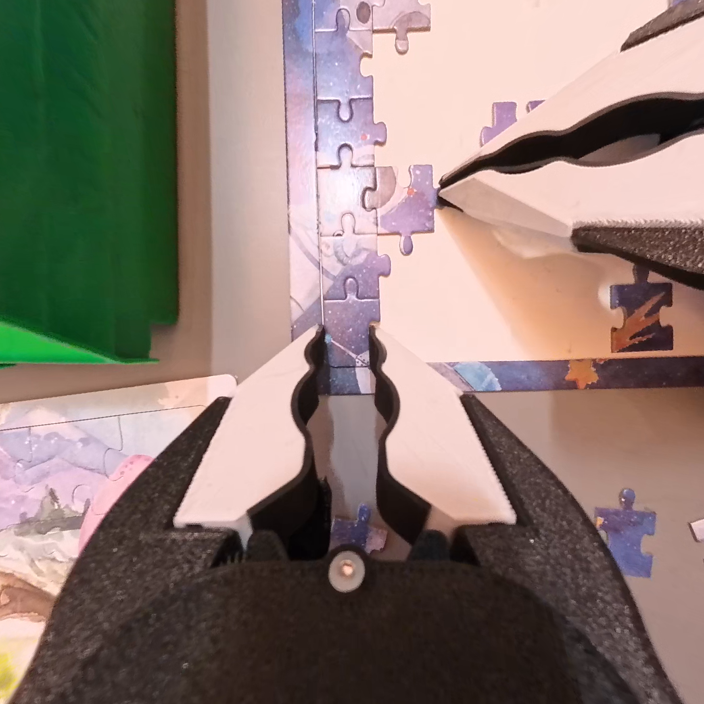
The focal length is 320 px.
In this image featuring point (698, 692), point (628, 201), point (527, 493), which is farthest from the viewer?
point (698, 692)

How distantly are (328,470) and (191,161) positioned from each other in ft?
0.541

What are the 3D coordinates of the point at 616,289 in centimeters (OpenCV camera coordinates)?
(12.5, -2.9, 15.5)

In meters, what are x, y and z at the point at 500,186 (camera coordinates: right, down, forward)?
(0.055, -0.061, 0.123)

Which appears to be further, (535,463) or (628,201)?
(628,201)

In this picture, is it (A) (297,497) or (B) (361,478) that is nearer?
(A) (297,497)

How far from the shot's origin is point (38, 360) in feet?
0.375

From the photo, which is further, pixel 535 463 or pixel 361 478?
pixel 361 478

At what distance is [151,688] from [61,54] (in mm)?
141

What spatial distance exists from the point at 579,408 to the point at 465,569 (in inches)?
5.46

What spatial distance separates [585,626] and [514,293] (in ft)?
0.445

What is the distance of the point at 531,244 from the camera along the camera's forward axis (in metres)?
0.156

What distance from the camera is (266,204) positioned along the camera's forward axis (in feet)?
0.525

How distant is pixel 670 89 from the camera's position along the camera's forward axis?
3.69 inches

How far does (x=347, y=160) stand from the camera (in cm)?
15.9

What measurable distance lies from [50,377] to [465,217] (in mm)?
218

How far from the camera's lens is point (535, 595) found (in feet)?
0.167

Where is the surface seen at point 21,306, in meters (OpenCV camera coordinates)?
(-0.076, -0.010, 0.075)

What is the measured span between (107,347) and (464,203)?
0.147m

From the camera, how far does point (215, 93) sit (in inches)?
6.33

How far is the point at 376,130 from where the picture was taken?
0.158m

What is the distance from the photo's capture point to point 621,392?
0.507 ft

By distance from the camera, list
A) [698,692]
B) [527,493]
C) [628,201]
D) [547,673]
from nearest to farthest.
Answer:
[547,673] → [527,493] → [628,201] → [698,692]
